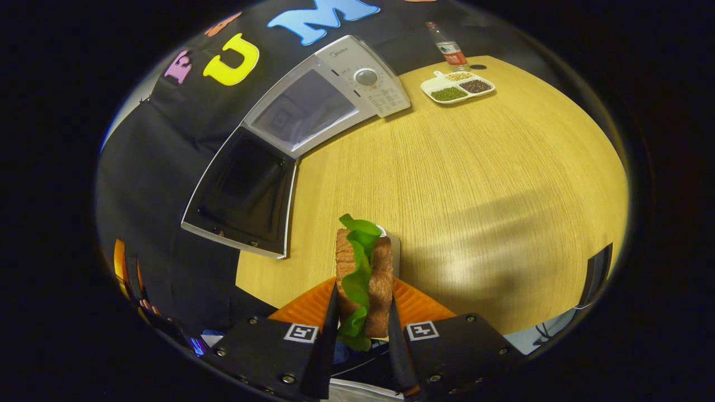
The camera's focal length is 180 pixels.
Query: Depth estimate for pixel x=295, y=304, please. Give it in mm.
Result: about 93 millimetres
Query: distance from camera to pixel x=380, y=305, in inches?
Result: about 4 inches
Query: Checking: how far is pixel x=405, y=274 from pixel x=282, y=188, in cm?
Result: about 35 centimetres
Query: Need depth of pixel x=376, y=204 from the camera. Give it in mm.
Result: about 274 millimetres
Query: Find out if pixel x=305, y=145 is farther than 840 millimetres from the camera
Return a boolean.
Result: false
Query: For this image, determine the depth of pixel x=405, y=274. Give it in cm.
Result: about 20 centimetres
